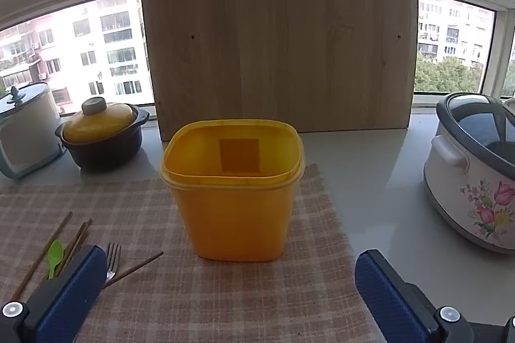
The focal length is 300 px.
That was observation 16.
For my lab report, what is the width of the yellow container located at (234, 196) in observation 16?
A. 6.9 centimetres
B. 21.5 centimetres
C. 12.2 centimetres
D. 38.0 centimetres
C.

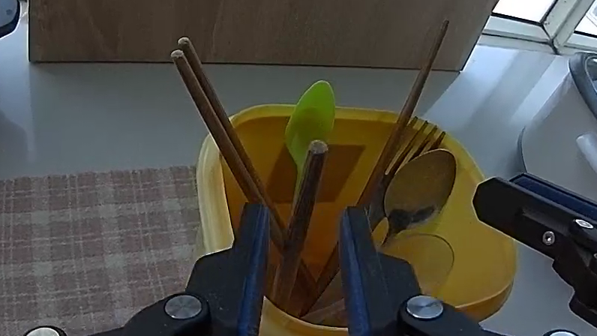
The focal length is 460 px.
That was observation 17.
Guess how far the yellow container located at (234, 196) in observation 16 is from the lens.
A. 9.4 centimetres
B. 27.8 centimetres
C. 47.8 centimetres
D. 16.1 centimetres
B.

